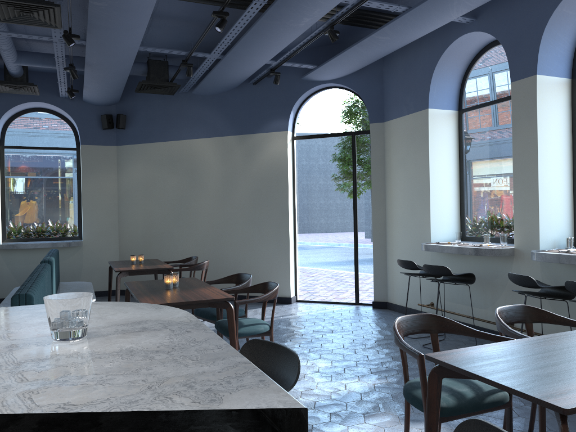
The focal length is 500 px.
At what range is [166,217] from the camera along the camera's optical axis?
857cm

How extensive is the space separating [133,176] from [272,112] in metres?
2.85

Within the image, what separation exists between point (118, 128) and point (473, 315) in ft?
21.7

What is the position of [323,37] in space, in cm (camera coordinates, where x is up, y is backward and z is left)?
(255, -713, -51)

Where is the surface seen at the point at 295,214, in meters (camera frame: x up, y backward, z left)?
(0.02, -7.89, -0.12)

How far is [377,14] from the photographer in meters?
6.13

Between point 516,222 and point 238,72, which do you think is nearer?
point 516,222

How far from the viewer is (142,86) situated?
7.85m

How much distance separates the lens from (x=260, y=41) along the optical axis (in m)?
5.77

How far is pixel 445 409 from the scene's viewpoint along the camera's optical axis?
7.77 ft

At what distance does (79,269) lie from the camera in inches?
343

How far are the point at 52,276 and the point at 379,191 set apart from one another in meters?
4.38

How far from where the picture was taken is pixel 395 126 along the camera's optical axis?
6902mm

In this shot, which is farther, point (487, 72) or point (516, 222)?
point (487, 72)

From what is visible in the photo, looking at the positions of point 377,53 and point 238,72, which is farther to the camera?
point 238,72

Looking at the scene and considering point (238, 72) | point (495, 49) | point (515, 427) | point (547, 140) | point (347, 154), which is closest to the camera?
point (515, 427)

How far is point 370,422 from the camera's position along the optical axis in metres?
3.31

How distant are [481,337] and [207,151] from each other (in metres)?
6.26

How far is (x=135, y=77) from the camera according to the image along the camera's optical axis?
346 inches

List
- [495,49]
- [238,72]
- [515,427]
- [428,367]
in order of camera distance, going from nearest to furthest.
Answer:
[515,427] → [428,367] → [495,49] → [238,72]

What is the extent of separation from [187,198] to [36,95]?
3117 mm

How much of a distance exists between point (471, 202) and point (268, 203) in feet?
10.0

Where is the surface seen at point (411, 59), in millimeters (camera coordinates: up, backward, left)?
(2050, -6553, -1622)
